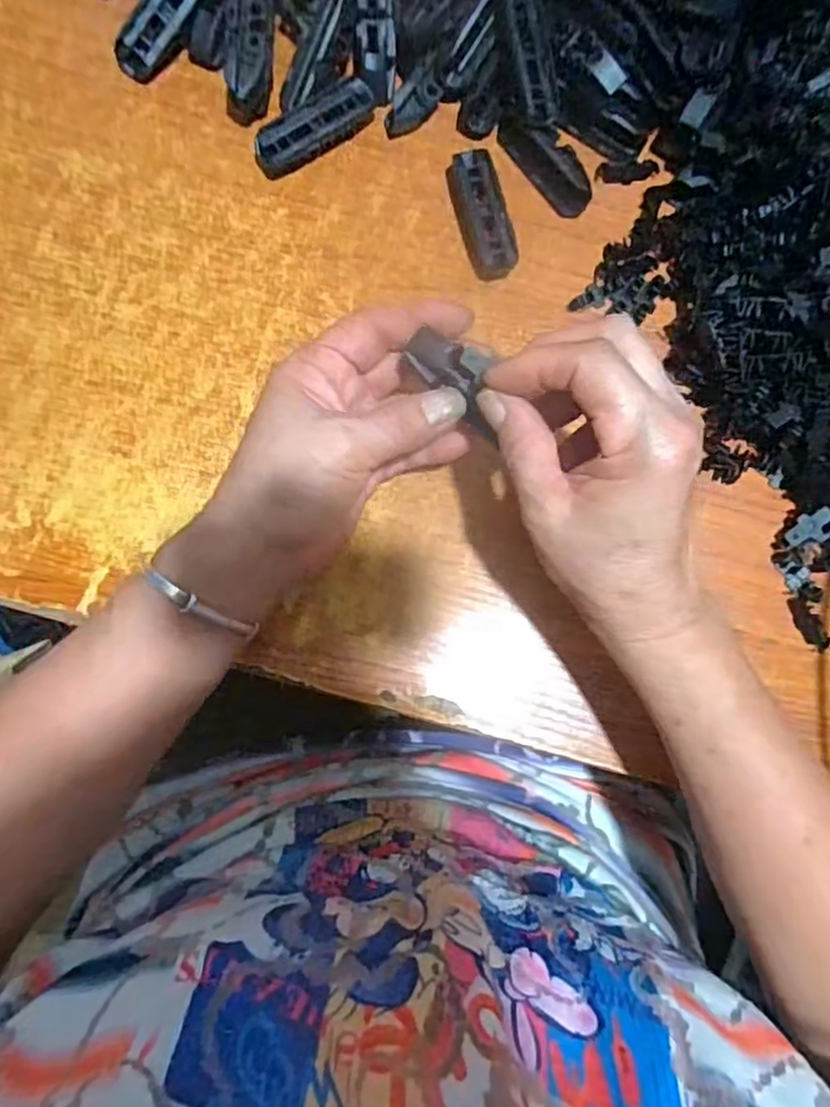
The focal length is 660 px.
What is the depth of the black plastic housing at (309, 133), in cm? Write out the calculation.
Opposite edges: (256, 162), (373, 93)
True size ≈ 7.7 cm
Apparent size = √((373 - 256)² + (162 - 93)²) = 136 px
Distance = focal length · true size / apparent size = 660 · 7.7 / 136 = 37.4 cm
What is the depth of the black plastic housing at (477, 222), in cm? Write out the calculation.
Opposite edges: (463, 151), (501, 279)
True size ≈ 7.6 cm
Apparent size = √((501 - 463)² + (279 - 151)²) = 134 px
Distance = focal length · true size / apparent size = 660 · 7.6 / 134 = 37.4 cm
